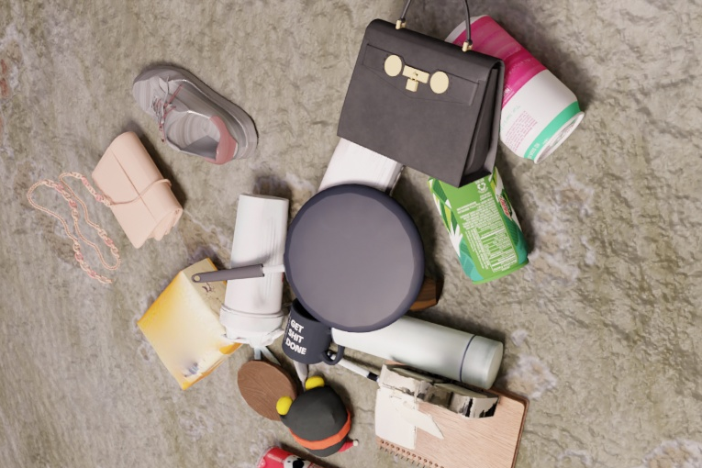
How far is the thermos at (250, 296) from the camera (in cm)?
123.7
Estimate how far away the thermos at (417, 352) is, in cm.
114.4
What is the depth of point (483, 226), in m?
0.987
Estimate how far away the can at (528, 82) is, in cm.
94.9
